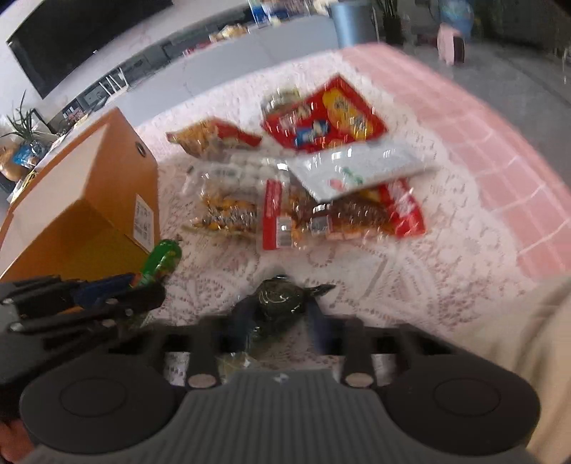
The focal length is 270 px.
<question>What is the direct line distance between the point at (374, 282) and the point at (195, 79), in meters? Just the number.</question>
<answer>1.702</answer>
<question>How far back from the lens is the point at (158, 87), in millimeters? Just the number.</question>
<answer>1359</answer>
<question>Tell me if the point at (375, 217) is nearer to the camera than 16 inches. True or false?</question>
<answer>True</answer>
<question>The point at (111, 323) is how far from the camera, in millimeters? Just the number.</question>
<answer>106</answer>
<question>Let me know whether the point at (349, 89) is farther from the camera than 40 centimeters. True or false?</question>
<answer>False</answer>
